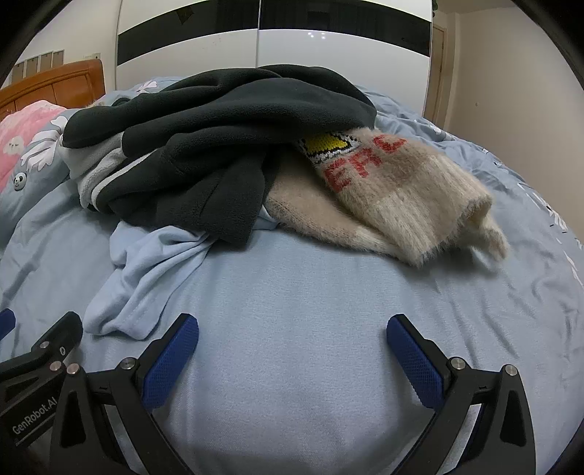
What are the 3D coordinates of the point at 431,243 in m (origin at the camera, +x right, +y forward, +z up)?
(0.096, 0.128, 0.004)

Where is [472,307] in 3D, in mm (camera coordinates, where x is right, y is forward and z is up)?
(131, 115, -41)

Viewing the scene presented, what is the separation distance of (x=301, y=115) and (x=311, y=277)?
0.375ft

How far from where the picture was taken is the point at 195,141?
13.0 cm

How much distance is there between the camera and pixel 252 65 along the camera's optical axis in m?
0.917

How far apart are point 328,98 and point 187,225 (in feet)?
0.505

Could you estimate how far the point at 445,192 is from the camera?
0.389ft

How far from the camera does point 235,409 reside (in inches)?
3.19

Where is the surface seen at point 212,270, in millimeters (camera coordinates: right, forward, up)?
(-50, 142, -14)

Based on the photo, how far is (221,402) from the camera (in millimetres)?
83

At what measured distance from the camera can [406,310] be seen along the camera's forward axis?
0.121 meters

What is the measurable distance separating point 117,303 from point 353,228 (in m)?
0.166

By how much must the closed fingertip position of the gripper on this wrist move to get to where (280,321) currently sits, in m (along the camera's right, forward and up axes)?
(-0.005, -0.010, -0.003)

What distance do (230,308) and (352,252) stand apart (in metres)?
0.094

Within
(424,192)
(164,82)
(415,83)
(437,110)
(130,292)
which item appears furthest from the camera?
(437,110)

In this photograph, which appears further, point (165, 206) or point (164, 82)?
point (164, 82)

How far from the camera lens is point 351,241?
157 mm

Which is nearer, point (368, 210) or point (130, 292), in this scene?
point (130, 292)

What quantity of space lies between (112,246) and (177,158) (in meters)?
0.090

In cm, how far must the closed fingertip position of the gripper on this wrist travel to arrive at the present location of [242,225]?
6.2

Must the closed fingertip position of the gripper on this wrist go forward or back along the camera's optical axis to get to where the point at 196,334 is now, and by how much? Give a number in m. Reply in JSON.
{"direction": "back", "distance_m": 0.026}

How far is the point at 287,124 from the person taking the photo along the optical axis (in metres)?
0.144

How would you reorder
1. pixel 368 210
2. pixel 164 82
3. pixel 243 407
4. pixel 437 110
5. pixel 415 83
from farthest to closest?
pixel 437 110 > pixel 415 83 > pixel 164 82 > pixel 368 210 > pixel 243 407

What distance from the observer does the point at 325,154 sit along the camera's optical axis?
0.540 feet

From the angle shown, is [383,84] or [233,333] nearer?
[233,333]

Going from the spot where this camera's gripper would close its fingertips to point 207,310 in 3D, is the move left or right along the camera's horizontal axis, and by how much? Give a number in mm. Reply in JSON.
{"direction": "left", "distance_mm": 48}

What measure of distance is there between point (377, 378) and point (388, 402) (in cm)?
1.4
